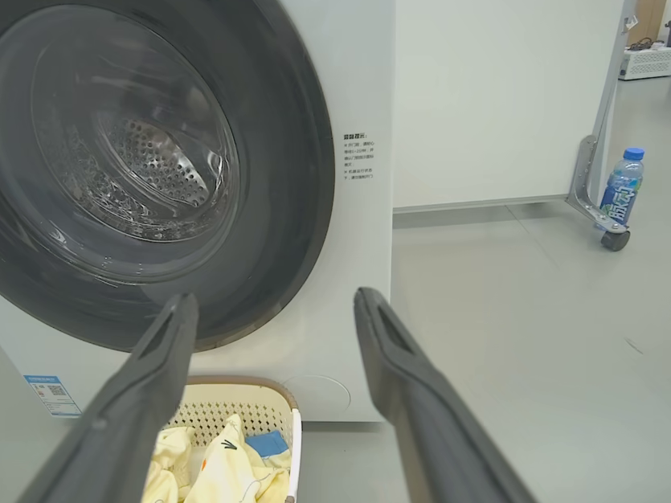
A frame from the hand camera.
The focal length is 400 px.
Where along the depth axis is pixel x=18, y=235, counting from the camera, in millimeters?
Roughly 419 millimeters

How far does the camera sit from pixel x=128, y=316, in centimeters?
Roughly 46 centimeters

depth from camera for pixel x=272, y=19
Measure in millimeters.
Roughly 289 millimeters

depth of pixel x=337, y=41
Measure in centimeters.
Roughly 34 centimeters

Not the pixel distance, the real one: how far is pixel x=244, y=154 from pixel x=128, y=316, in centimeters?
Roughly 25 centimeters

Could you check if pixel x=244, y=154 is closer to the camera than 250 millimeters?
Nope

